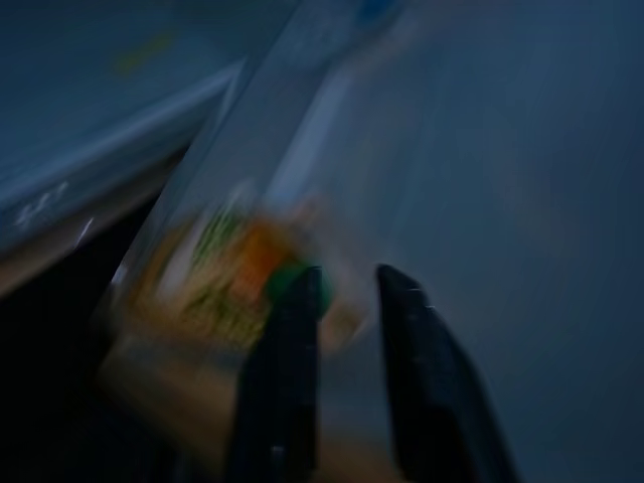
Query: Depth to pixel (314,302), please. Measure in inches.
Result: Estimated at 3.7 in.
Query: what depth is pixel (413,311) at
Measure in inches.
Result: Pixel (413,311) sits about 3.3 in away.
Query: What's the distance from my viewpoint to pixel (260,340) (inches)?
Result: Looks like 3.3 in.
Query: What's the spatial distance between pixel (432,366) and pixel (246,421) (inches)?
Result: I get 1.3 in.
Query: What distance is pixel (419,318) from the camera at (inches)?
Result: Roughly 3.3 in.
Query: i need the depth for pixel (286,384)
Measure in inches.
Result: Pixel (286,384) sits about 2.7 in away.
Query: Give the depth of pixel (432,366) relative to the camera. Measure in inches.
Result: About 2.8 in from the camera.
